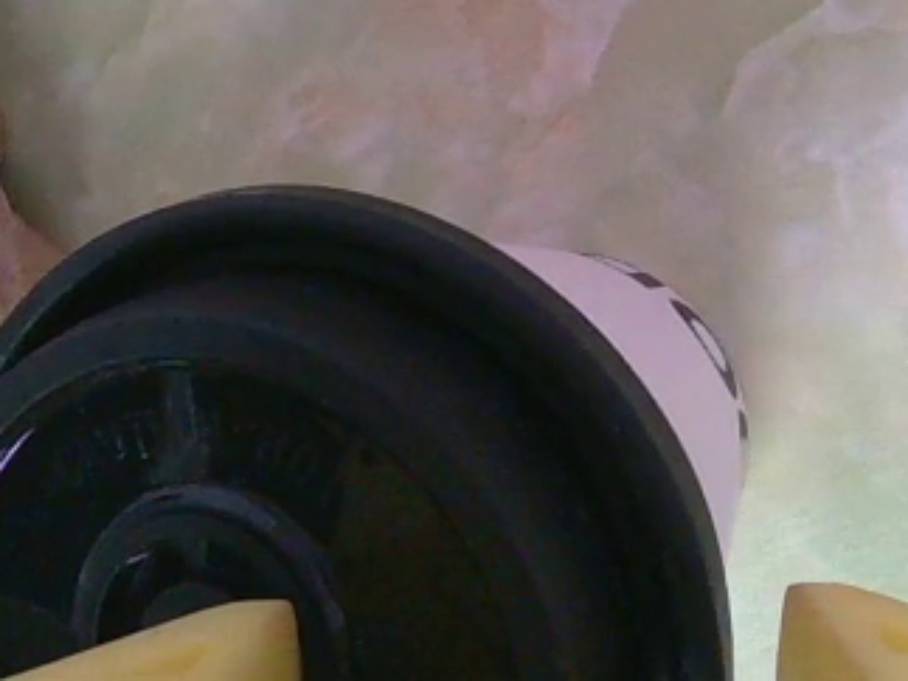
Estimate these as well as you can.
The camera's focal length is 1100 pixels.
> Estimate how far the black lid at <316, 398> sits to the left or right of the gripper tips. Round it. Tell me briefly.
About 2 cm to the left, I think.
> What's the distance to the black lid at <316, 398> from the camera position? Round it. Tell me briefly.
Around 9 cm.
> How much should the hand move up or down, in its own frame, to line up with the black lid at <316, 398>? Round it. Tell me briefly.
It's 2 cm up in the gripper's frame.
